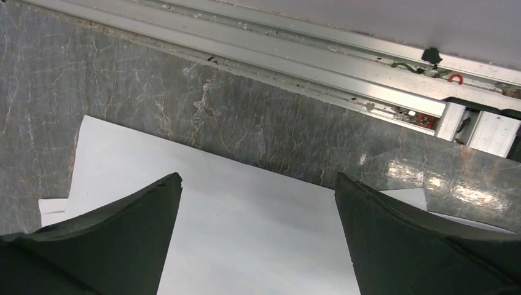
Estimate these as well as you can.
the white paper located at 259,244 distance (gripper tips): 0.056 metres.
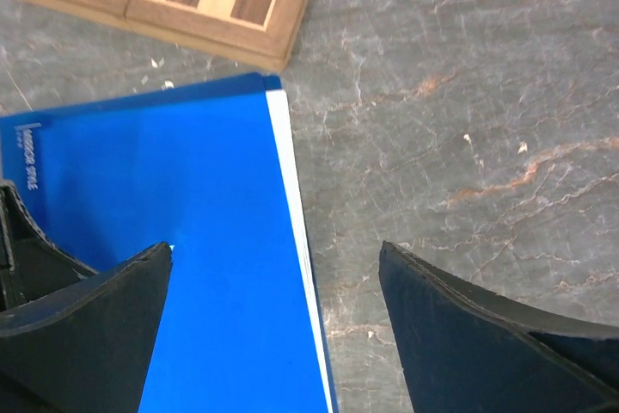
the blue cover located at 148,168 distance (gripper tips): 0.212 metres.
